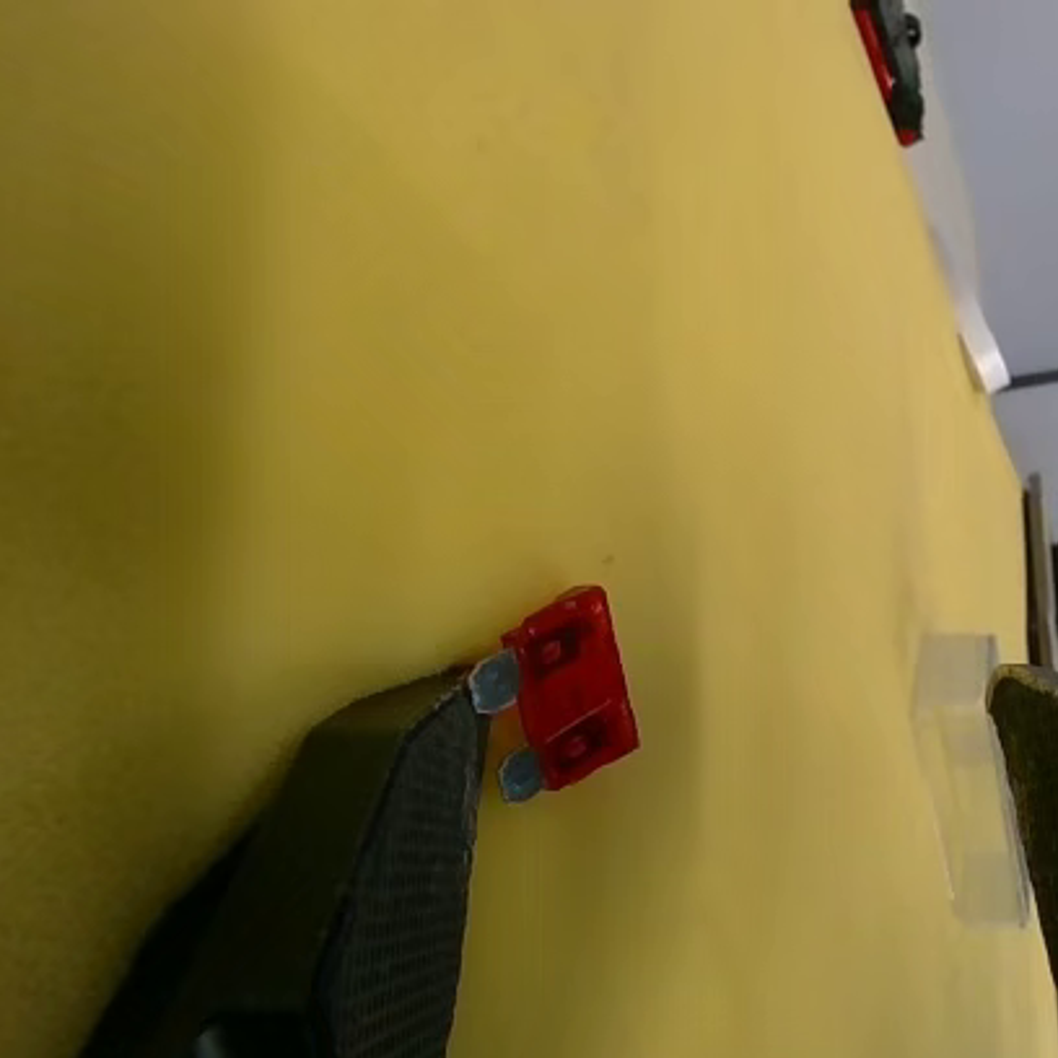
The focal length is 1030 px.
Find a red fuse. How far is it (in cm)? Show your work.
Pixel: (574, 685)
Edges: (529, 615), (581, 778)
Size in the image = sqrt((581 - 529)^2 + (778 - 615)^2) = 171 px
Real size: about 1.9 cm
Distance = focal length * real size / size in the image = 1030 * 1.9 / 171 = 11.4 cm
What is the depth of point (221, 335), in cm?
8.0
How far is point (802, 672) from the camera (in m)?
0.208
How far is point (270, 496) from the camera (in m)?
0.083
